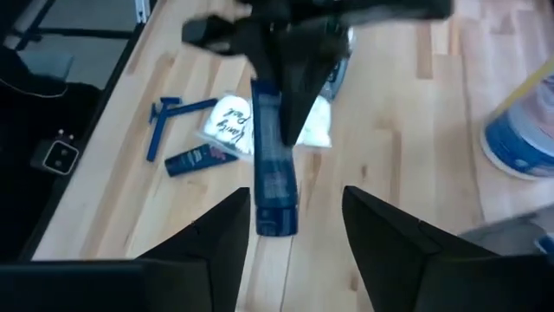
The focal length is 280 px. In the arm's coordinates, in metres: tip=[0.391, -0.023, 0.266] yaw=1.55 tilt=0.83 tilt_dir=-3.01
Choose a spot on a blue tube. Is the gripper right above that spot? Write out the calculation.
Blue tube: at (275, 191)
Where the gripper would land: (319, 265)
Error right in the image ≈ -0.022 m
Error up in the image ≈ 0.028 m
Image right, in the arm's axes = (cos(yaw), sin(yaw)) = (cos(1.55), sin(1.55)) = (0.021, 1.000)
Image up, in the arm's axes = (-sin(yaw), cos(yaw)) = (-1.000, 0.021)
Move = error right · image right + error up · image up = -0.022 · (0.021, 1.000) + 0.028 · (-1.000, 0.021) = (-0.028, -0.021) m
Goal = tip + move = (0.391, -0.023) + (-0.028, -0.021) = (0.363, -0.044) m
Length of the move = √((-0.028)² + (-0.021)²) = 0.035 m
Lined up (within 0.02 m)? 0.035 ≥ 0.02, so no
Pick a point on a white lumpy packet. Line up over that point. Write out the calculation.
White lumpy packet: at (228, 131)
Where the gripper would land: (319, 265)
Error right in the image ≈ -0.120 m
Error up in the image ≈ 0.182 m
Image right, in the arm's axes = (cos(yaw), sin(yaw)) = (cos(1.55), sin(1.55)) = (0.021, 1.000)
Image up, in the arm's axes = (-sin(yaw), cos(yaw)) = (-1.000, 0.021)
Move = error right · image right + error up · image up = -0.120 · (0.021, 1.000) + 0.182 · (-1.000, 0.021) = (-0.185, -0.116) m
Goal = tip + move = (0.391, -0.023) + (-0.185, -0.116) = (0.206, -0.139) m
Length of the move = √((-0.185)² + (-0.116)²) = 0.218 m
Lined up already (within 0.02 m)? 0.218 ≥ 0.02, so no
